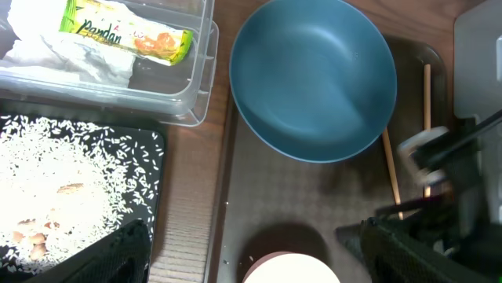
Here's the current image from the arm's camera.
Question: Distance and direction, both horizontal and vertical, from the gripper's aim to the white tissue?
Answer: Left by 213 mm / up by 37 mm

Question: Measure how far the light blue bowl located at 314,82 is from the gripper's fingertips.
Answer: 283 mm

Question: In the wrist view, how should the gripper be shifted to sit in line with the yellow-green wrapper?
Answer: Left by 171 mm / up by 70 mm

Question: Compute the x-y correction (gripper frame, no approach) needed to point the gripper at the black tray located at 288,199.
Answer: Right by 44 mm / down by 132 mm

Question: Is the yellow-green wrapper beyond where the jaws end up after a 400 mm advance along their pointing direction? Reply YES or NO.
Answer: NO

